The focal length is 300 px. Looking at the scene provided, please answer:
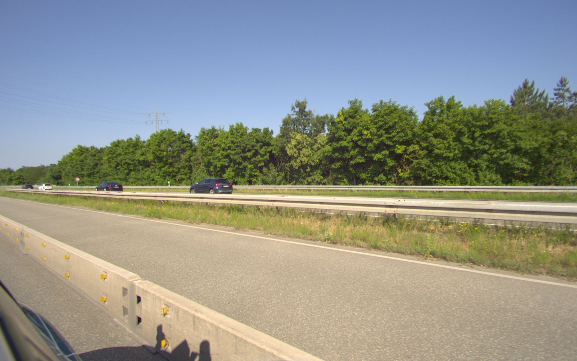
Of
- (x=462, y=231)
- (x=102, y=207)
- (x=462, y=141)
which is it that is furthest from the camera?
(x=462, y=141)

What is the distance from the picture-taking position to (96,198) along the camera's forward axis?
20.9 metres

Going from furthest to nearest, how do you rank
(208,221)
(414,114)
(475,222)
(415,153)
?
(414,114) > (415,153) > (208,221) > (475,222)

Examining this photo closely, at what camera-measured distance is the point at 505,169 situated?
21.4m

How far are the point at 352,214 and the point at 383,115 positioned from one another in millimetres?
19169

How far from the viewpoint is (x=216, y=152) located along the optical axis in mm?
41439

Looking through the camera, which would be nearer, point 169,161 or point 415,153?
point 415,153

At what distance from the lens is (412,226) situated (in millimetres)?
7387

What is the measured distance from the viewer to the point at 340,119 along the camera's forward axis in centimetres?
2745

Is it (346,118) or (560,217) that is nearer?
(560,217)

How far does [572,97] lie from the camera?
30362mm

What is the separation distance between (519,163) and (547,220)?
17623 millimetres

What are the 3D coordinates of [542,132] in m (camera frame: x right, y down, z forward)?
(17.62, -3.11, 20.41)

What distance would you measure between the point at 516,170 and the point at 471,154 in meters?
2.93

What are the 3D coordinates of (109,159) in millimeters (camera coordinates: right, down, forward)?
(-35700, -4041, 61350)

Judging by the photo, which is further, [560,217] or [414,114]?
[414,114]

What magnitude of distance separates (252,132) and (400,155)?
1798 cm

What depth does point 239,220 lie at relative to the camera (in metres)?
9.63

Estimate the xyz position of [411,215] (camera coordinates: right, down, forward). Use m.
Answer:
(3.29, 0.90, 7.71)

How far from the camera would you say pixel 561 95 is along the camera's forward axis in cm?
3027

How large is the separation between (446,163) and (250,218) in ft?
62.1

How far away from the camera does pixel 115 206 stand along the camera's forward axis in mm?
15837

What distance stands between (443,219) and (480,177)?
16841 mm
